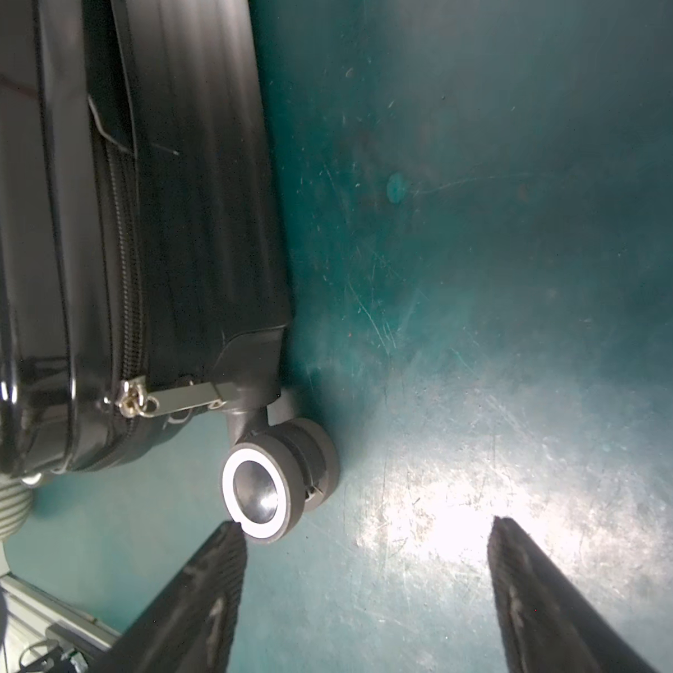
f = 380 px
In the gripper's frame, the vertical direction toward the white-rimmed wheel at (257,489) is down.
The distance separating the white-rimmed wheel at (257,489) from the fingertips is 134 mm.
